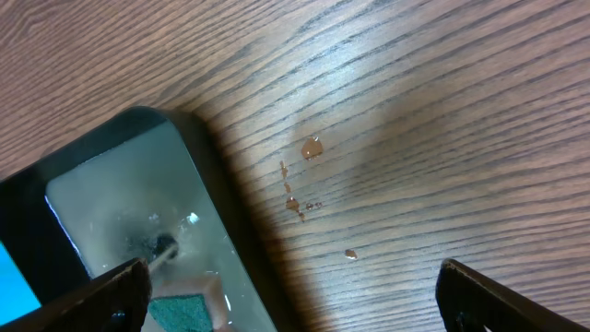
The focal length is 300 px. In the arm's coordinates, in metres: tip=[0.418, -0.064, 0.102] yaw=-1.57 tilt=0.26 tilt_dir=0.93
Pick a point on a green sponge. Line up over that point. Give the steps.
Green sponge: at (179, 313)
Where the gripper would land: (327, 174)
Error right in the image ≈ -0.102 m
Error up in the image ≈ -0.105 m
Image right, in the arm's axes = (cos(yaw), sin(yaw)) = (cos(-1.57), sin(-1.57)) = (0.001, -1.000)
Image up, in the arm's axes = (-sin(yaw), cos(yaw)) = (1.000, 0.001)
Move = error right · image right + error up · image up = -0.102 · (0.001, -1.000) + (-0.105) · (1.000, 0.001) = (-0.105, 0.102) m
Goal = tip + move = (0.418, -0.064) + (-0.105, 0.102) = (0.313, 0.038) m
Length of the move = √((-0.105)² + 0.102²) = 0.146 m
Lined up to begin with (within 0.02 m)? 0.146 ≥ 0.02, so no
